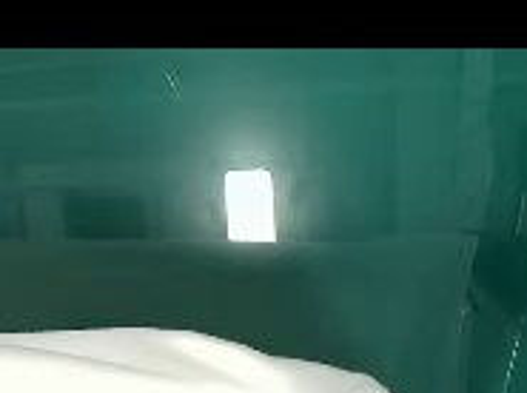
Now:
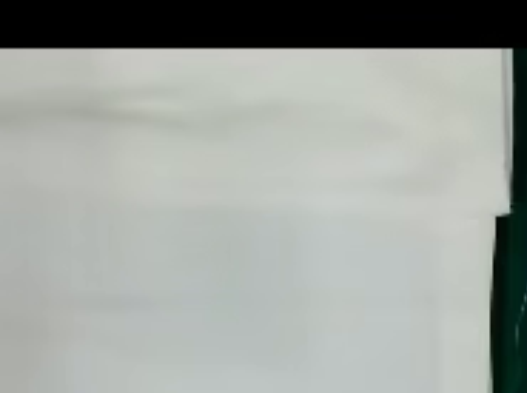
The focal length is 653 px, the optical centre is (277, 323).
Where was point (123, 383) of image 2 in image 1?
out of view
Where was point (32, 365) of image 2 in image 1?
out of view
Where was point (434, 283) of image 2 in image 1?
out of view
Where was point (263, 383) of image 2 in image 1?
out of view
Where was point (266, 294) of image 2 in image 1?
out of view
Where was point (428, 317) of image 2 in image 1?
out of view
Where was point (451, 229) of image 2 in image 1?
out of view
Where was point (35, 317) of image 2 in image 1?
out of view
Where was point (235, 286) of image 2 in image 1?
out of view
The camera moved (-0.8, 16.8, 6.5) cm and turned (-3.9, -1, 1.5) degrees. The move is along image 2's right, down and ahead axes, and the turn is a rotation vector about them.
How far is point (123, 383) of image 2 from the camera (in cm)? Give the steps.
Match in image 1: out of view, so can't triangulate
Depth: about 34.9 cm
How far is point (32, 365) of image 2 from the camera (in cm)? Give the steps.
Match in image 1: out of view, so can't triangulate
Depth: about 36.3 cm
